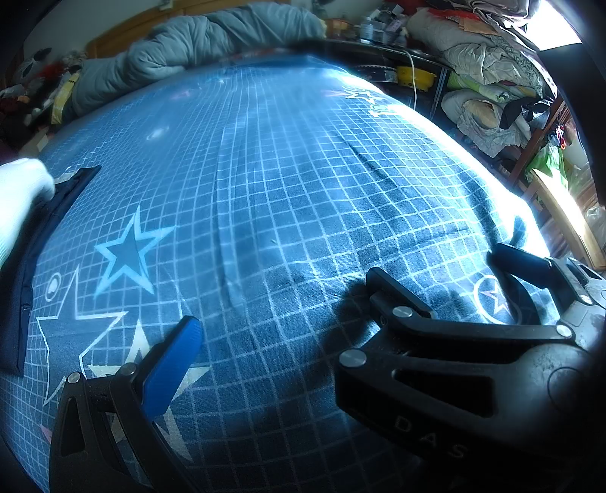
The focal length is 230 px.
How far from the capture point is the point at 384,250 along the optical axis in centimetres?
11.3

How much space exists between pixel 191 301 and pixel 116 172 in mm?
219

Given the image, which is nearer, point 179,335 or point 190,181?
point 179,335

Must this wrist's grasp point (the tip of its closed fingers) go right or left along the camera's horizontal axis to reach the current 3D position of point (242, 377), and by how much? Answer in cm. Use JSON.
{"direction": "left", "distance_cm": 2.4}

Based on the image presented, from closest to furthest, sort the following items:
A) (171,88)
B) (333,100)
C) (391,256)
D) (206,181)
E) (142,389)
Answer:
(142,389) < (391,256) < (206,181) < (333,100) < (171,88)

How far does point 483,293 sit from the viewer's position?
0.096m

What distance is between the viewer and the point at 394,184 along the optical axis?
138 millimetres

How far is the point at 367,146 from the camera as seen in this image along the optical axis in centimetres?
16.7

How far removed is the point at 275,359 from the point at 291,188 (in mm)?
98

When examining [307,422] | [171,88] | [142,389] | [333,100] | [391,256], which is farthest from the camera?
[171,88]

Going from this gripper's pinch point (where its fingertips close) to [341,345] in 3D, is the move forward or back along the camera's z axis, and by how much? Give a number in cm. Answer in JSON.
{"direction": "back", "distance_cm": 3.9}

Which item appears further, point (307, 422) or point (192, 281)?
point (192, 281)

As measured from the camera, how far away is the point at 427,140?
0.178 m

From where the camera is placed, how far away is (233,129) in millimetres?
206

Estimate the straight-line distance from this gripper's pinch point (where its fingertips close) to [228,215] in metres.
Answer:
0.070

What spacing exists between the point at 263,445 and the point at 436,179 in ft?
0.611

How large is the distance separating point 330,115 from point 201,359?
234mm

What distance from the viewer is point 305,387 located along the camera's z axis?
0.083m

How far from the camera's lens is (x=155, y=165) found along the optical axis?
0.611ft

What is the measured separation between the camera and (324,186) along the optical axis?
0.140m

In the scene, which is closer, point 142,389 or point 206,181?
point 142,389

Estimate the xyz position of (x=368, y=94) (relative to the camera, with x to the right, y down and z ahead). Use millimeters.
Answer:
(93, -217, 262)

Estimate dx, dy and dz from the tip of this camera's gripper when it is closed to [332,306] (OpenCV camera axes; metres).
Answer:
(0.014, -0.011, -0.030)

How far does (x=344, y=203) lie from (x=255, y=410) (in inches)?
4.47

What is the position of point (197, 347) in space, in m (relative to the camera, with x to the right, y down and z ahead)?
(-0.046, 0.042, 0.092)

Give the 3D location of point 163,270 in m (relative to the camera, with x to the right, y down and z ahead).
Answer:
(-0.079, 0.010, 0.119)

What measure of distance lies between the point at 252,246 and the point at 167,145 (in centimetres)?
19.2
